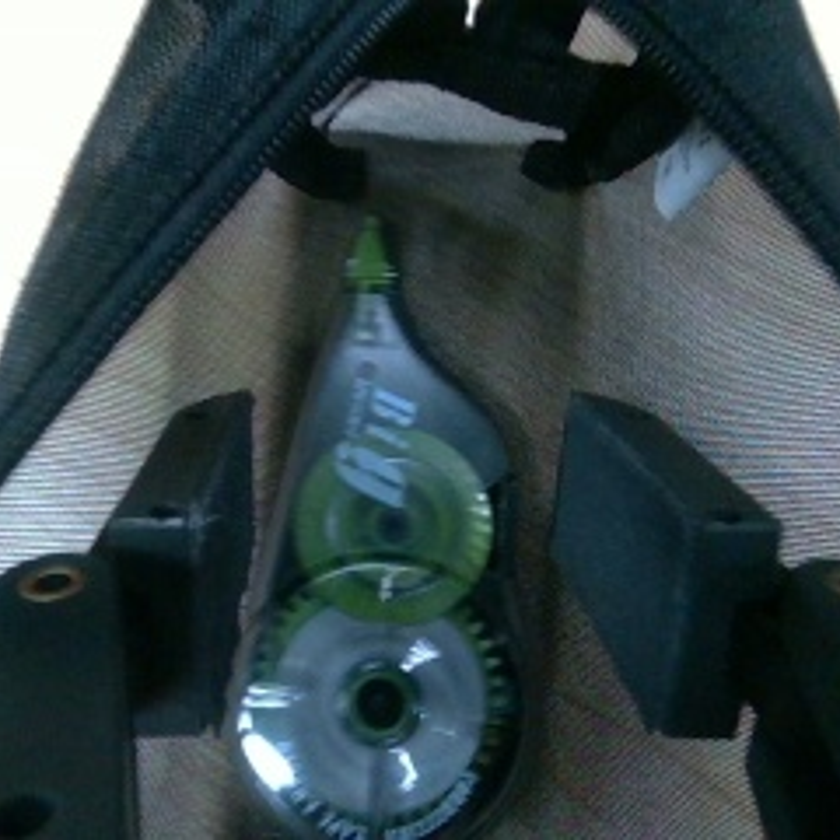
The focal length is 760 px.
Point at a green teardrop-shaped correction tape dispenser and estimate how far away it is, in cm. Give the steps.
Location: (376, 726)
Endpoints: (274, 516), (504, 558)
Apparent size = sqrt((504 - 274)^2 + (558 - 516)^2) = 234 px
True size: about 3.2 cm
Distance = focal length * true size / apparent size = 760 * 3.2 / 234 = 10.4 cm
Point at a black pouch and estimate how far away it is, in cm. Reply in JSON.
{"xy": [733, 316], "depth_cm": 13.3}
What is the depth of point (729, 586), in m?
0.070
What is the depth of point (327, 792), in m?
0.095
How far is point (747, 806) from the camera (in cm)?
12.5
